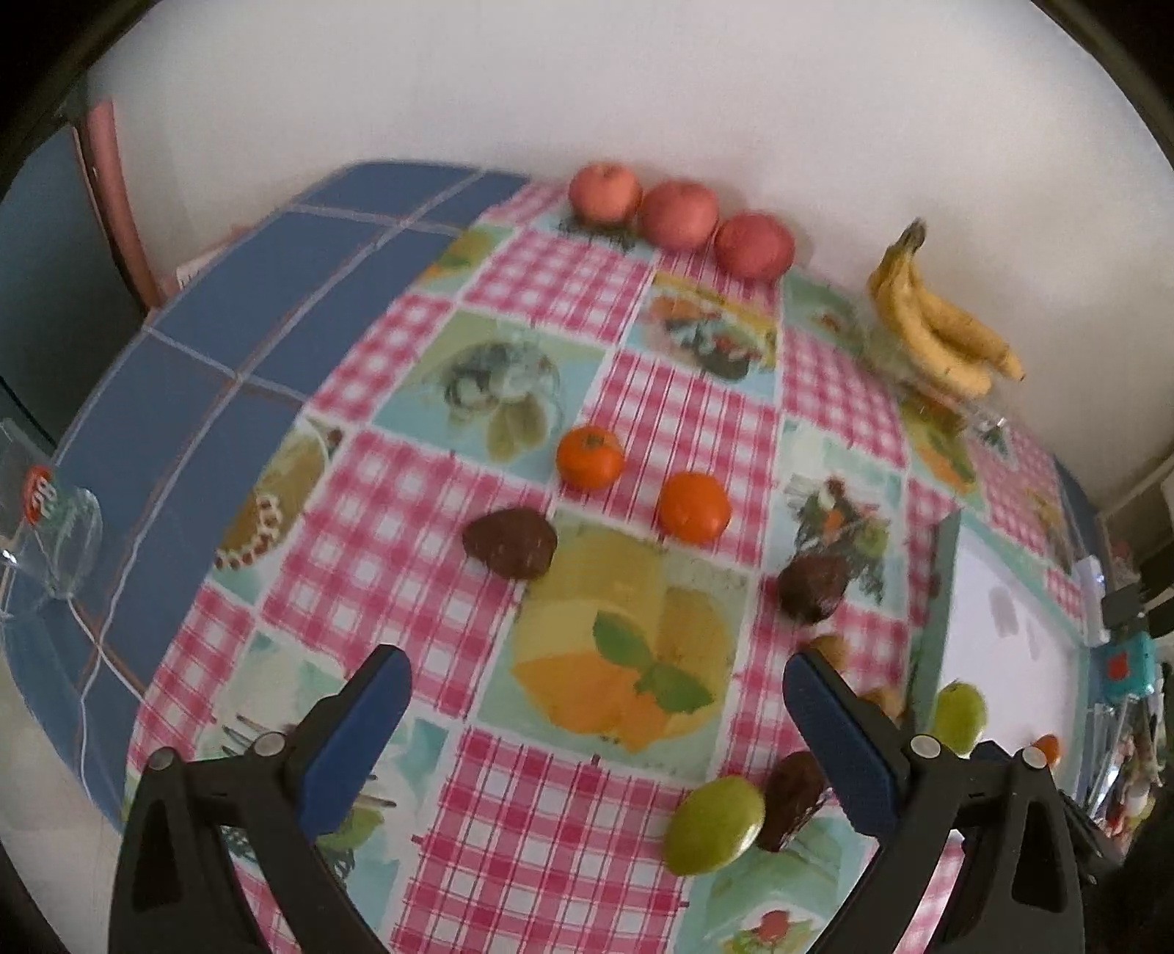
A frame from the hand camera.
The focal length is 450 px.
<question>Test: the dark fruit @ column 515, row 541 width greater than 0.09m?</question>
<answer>No.</answer>
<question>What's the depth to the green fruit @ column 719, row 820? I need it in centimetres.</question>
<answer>15.3</answer>
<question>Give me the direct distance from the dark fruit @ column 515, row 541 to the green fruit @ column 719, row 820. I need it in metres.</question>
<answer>0.152</answer>
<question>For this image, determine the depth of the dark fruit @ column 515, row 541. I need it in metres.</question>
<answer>0.198</answer>
